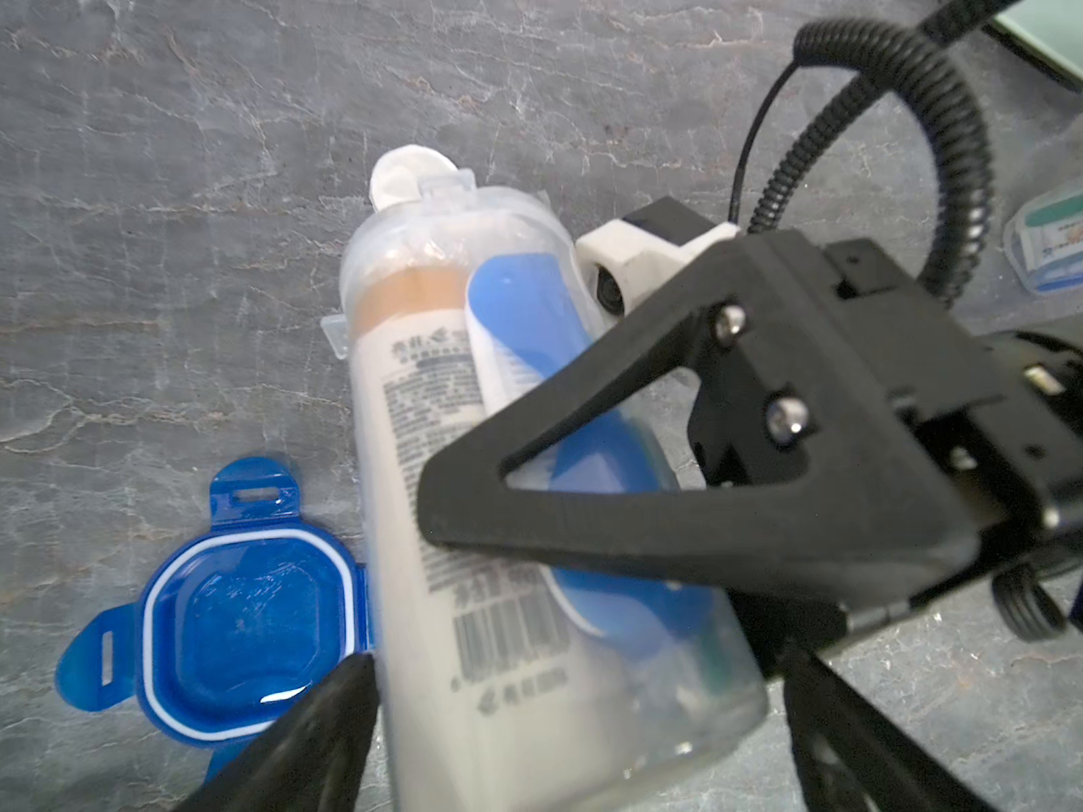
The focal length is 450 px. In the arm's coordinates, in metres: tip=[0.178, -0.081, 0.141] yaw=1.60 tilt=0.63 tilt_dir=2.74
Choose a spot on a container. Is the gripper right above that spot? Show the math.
Container: at (568, 686)
Spot straight below the gripper: (576, 668)
Gap right in the image ~ -0.008 m
Gap up in the image ~ 0.006 m, ignoring height (the point only appears below the landing spot because of the viewpoint)
Image right, in the arm's axes = (cos(yaw), sin(yaw)) = (cos(1.60), sin(1.60)) = (-0.029, 1.000)
Image up, in the arm's axes = (-sin(yaw), cos(yaw)) = (-1.000, -0.029)
Move = gap right * image right + gap up * image up = -0.008 * (-0.029, 1.000) + 0.006 * (-1.000, -0.029) = (-0.006, -0.008) m
Goal = tip + move = (0.178, -0.081) + (-0.006, -0.008) = (0.172, -0.089) m
Distance to move = sqrt((-0.006)**2 + (-0.008)**2) = 0.010 m
Lined up (within 0.02 m)? 0.010 < 0.02, so yes
